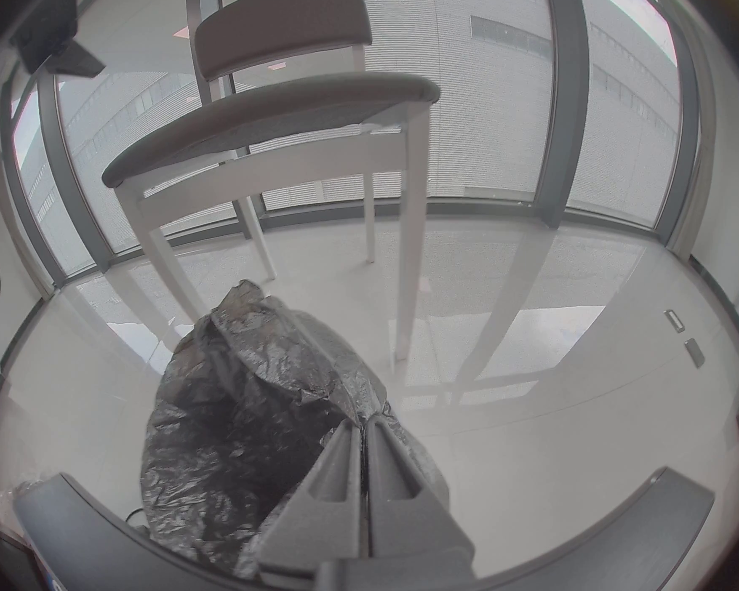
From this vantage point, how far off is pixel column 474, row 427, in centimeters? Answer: 32.3
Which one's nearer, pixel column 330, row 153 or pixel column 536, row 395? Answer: pixel column 330, row 153
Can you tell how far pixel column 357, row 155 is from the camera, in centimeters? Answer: 19.1
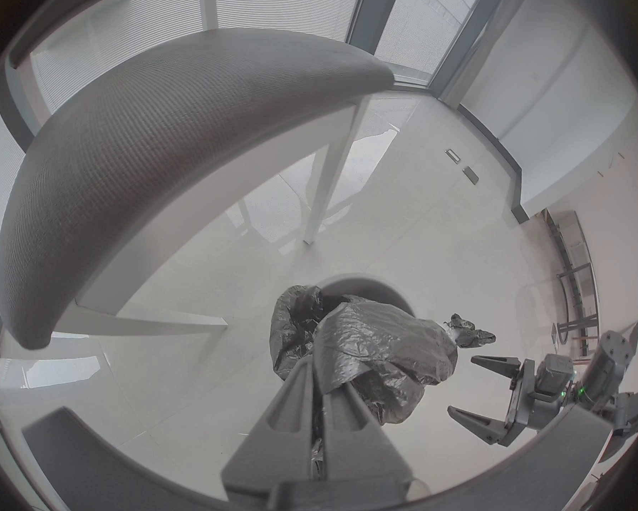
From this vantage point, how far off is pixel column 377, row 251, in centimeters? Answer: 57.4
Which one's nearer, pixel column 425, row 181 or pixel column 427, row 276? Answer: pixel column 427, row 276
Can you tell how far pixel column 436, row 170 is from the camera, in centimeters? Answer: 83.8
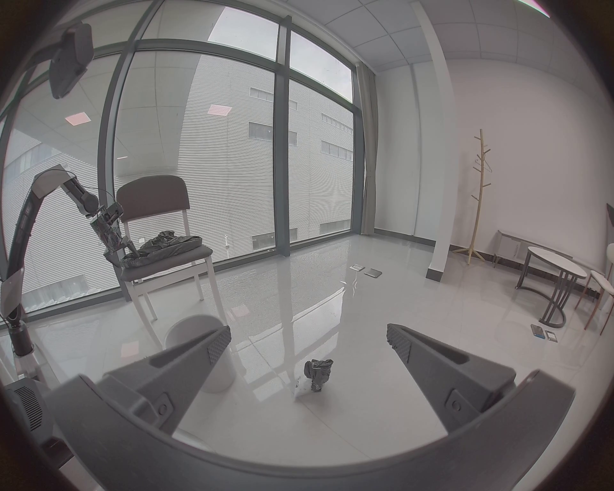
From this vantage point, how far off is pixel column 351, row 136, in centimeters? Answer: 226.4
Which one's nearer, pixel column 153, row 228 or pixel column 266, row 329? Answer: pixel column 266, row 329
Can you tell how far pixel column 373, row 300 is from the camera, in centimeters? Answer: 101.0
